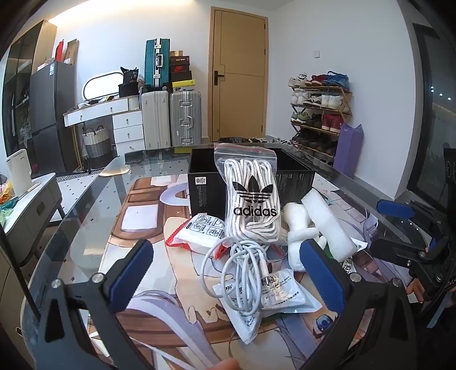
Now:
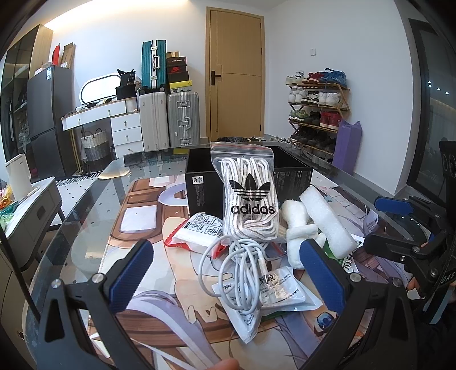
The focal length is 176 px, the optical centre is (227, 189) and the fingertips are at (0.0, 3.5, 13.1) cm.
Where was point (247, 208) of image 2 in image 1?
[249, 210]
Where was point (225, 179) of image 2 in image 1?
[228, 180]
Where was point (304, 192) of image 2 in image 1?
[305, 195]
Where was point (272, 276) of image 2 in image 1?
[272, 278]
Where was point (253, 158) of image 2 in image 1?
[256, 161]
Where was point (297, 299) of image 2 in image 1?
[297, 301]
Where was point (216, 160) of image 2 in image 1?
[219, 161]
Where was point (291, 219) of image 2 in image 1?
[292, 222]
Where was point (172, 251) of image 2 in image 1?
[173, 251]
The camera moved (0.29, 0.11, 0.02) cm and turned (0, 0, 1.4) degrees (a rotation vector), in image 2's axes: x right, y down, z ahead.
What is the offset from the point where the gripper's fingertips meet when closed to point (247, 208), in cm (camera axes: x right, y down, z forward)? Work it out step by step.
In image 1: (249, 210)
Lens distortion: small
With the camera's turn undone = (249, 210) rotated by (0, 0, -1.4) degrees = (250, 209)
Disparity in x = 250 − 247 = 3 px, too small to triangulate
Depth ≈ 17.0 cm
Right of the camera = (x − centre x) × depth ÷ focal length = (247 − 227) × 17.0 ÷ 176 = 1.9 cm
Down from the camera = (y − centre y) × depth ÷ focal length = (208 − 189) × 17.0 ÷ 176 = 1.8 cm
From the fingertips = (right, down, depth) − fingertips = (1.9, 1.8, 17.0) − (0.0, 3.5, 13.1) = (1.9, -1.7, 3.9) cm
If I closed now, would that point be between the fingertips? no
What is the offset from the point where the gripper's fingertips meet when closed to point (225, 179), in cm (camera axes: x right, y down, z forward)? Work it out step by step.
In image 1: (228, 180)
Lens distortion: small
With the camera's turn undone = (228, 180) rotated by (0, 0, -1.4) degrees = (228, 180)
Disparity in x = 228 − 225 = 3 px, too small to triangulate
Depth ≈ 18.3 cm
Right of the camera = (x − centre x) × depth ÷ focal length = (225 − 227) × 18.3 ÷ 176 = -0.2 cm
Down from the camera = (y − centre y) × depth ÷ focal length = (179 − 189) × 18.3 ÷ 176 = -1.0 cm
From the fingertips = (right, down, depth) − fingertips = (-0.2, -1.0, 18.3) − (0.0, 3.5, 13.1) = (-0.2, -4.5, 5.2) cm
If I closed now, would that point be between the fingertips? no
